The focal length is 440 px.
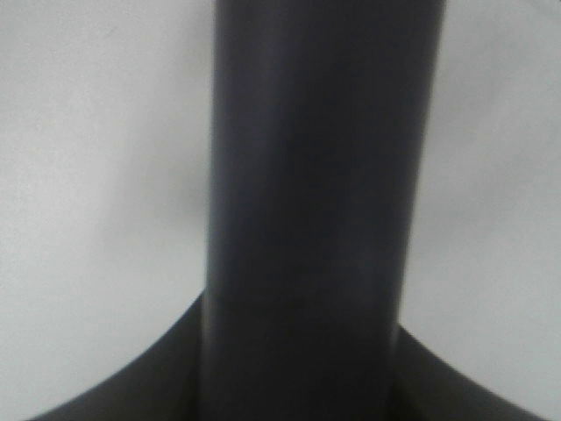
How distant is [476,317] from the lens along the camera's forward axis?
23.2 cm

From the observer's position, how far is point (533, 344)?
0.246 meters

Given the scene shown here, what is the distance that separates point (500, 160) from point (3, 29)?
8.37 inches

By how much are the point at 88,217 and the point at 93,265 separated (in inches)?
0.82

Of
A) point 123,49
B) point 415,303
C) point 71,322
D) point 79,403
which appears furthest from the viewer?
point 415,303

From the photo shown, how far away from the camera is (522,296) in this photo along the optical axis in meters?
0.234

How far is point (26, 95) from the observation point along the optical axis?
0.163 meters

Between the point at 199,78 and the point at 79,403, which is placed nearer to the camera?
the point at 79,403

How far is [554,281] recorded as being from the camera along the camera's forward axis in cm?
23.6

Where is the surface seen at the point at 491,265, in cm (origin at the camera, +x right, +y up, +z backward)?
(10.7, -3.5, -22.4)

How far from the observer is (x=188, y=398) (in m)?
0.075

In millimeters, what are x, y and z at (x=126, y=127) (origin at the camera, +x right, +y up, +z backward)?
(-60, 26, -172)

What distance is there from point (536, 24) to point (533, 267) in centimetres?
12.0

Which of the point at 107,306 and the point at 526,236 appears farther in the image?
the point at 526,236

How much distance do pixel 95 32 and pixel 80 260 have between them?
0.294 ft

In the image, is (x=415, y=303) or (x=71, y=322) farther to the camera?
(x=415, y=303)

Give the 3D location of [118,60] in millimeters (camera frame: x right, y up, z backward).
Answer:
(-61, 50, -165)

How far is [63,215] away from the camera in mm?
176

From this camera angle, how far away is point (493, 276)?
227 millimetres

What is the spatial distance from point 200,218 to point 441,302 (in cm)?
13.0

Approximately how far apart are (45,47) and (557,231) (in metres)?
0.247

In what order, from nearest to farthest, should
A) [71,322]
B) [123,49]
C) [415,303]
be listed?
[123,49] < [71,322] < [415,303]

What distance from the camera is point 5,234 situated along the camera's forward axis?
6.86 inches
